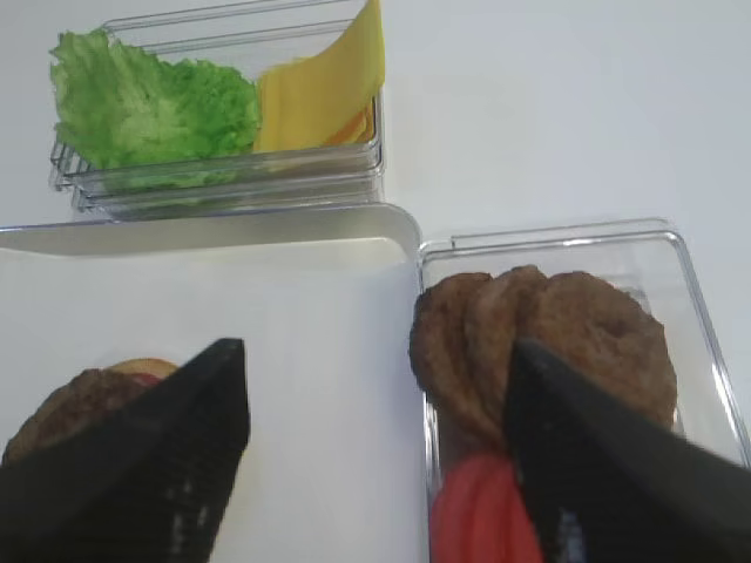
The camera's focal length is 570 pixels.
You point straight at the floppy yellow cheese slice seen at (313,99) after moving 4.1 cm to the left and 3.0 cm up.
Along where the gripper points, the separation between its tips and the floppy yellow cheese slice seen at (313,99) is 28.8 cm.
